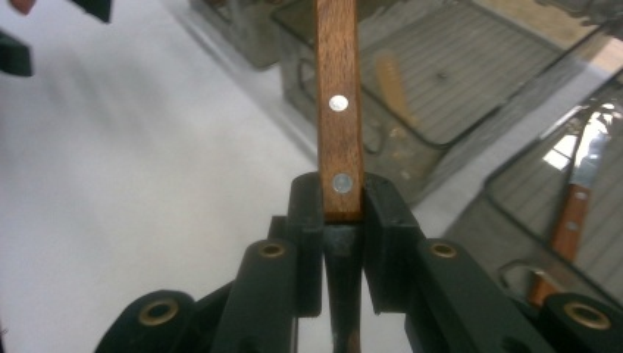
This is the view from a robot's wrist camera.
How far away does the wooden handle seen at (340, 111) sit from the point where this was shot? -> ~93 mm
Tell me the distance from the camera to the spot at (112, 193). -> ~235 mm
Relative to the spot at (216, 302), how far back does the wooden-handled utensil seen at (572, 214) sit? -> ~142 mm
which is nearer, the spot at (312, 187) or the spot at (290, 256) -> the spot at (290, 256)
